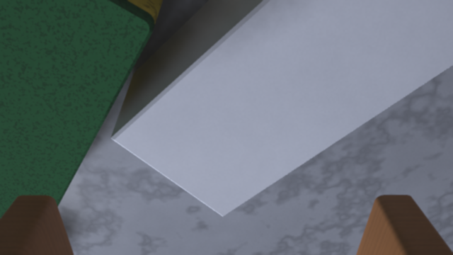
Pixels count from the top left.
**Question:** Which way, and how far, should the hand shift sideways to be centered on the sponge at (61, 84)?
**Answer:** 50 millimetres to the left.

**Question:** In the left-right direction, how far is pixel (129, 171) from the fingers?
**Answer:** 47 millimetres to the left.

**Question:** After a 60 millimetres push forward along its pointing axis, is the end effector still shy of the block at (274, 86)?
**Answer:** No.

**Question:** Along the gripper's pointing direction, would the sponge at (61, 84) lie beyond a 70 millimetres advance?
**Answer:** No.

